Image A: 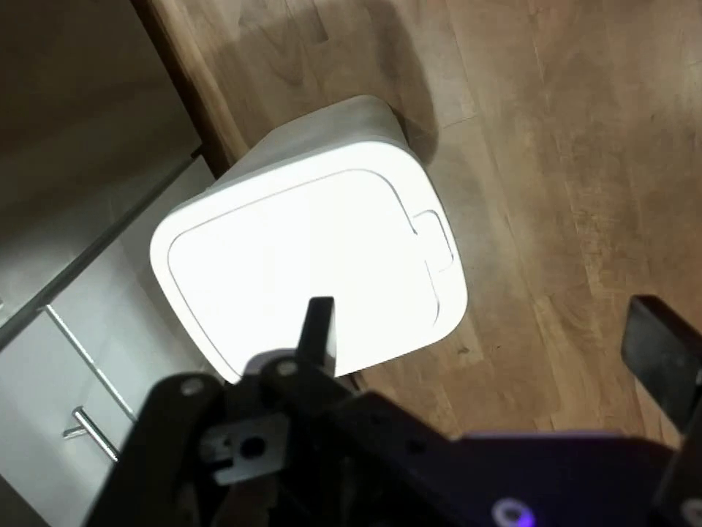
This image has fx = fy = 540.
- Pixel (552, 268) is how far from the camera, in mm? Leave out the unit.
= 1336
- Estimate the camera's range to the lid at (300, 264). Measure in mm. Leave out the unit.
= 702
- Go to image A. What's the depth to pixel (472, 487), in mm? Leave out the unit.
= 72
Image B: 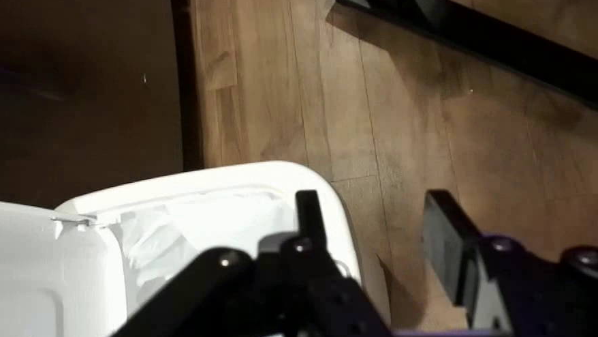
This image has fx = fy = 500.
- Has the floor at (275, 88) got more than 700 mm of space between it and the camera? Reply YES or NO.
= YES.
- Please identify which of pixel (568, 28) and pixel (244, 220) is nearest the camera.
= pixel (244, 220)
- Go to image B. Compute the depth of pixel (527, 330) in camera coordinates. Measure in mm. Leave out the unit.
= 90
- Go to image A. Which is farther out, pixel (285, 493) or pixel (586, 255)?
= pixel (586, 255)
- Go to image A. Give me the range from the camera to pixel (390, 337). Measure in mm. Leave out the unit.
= 742
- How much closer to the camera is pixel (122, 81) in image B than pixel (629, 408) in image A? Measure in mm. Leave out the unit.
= 618
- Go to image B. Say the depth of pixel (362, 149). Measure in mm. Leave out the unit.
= 1094
